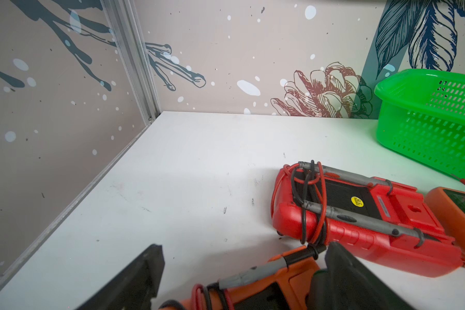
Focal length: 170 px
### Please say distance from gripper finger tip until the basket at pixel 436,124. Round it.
34 centimeters

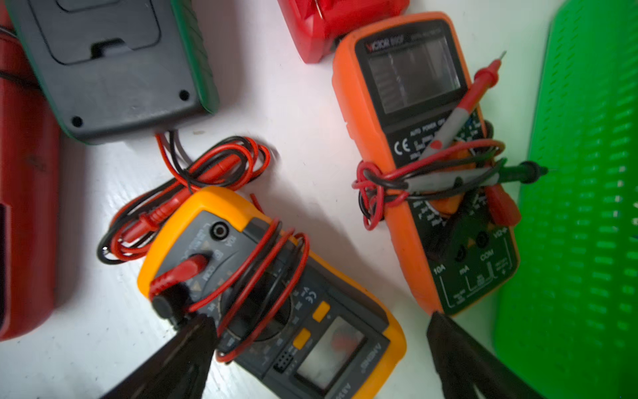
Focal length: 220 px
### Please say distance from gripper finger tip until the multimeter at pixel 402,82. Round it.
13 centimeters

